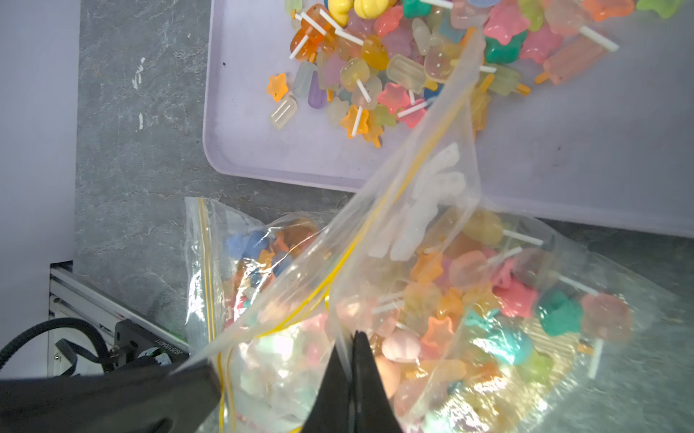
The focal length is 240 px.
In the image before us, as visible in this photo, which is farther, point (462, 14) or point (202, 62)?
point (202, 62)

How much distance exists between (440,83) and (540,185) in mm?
85

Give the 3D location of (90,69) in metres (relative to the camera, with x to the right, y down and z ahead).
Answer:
(-0.374, -0.193, 0.353)

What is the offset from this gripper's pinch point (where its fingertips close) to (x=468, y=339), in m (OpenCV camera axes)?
(0.073, 0.022, 0.053)

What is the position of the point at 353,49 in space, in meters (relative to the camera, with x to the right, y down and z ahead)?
(0.004, -0.110, 0.177)

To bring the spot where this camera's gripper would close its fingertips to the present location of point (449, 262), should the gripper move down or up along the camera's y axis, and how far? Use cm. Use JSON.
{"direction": "up", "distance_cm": 2.1}

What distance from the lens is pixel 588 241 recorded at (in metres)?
0.139

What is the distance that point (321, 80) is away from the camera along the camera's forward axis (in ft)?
0.655

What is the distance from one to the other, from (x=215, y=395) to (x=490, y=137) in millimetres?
190

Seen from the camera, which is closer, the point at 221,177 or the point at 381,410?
the point at 381,410

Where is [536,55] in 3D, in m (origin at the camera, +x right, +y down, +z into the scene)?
(0.107, -0.083, 0.137)

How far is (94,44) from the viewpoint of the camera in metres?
0.346

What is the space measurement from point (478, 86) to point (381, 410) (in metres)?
0.163

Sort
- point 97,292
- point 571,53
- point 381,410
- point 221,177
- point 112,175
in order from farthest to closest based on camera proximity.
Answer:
point 97,292
point 112,175
point 221,177
point 571,53
point 381,410

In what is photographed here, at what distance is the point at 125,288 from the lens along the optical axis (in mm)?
329

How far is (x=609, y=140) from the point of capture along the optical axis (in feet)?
0.439

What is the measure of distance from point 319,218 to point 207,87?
0.174 meters

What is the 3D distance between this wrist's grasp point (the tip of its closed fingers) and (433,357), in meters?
0.085

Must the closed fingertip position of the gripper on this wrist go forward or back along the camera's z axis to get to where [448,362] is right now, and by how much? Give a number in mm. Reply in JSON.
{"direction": "forward", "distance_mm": 56}

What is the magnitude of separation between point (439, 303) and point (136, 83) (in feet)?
1.363

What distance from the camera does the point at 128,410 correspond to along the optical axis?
0.252 feet

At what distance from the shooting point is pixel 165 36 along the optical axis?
0.283 meters

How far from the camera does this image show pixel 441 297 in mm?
150

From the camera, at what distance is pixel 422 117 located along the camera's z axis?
0.161 meters

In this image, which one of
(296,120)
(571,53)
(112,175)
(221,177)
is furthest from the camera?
(112,175)

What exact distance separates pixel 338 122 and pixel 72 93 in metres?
0.455
